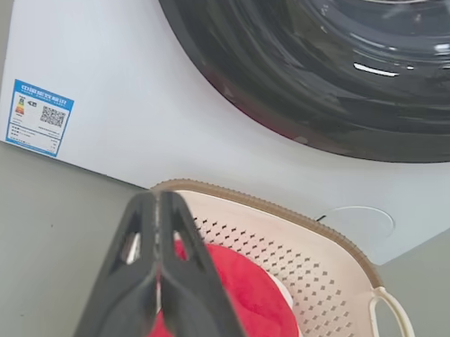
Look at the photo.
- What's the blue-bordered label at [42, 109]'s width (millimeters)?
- 76 mm
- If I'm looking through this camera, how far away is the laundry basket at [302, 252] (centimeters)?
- 55.9 cm
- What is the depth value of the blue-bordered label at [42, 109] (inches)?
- 22.5 in
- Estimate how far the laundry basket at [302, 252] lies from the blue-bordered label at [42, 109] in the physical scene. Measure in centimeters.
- 38.0 cm
